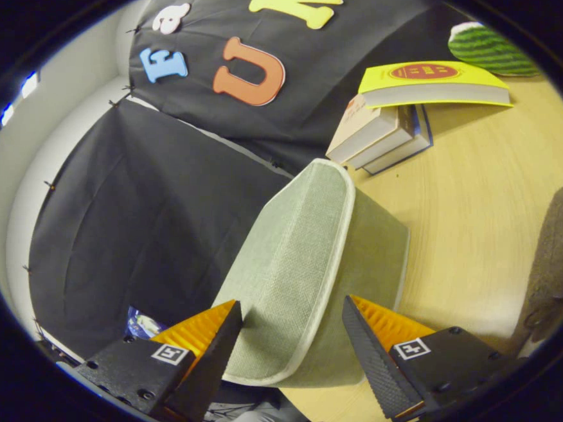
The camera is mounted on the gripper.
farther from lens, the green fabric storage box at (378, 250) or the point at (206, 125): The point at (206, 125).
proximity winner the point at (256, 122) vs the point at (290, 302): The point at (290, 302).
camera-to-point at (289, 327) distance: 12.4 cm.
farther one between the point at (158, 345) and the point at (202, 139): The point at (202, 139).
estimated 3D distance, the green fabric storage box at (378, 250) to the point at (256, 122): 86.5 cm.
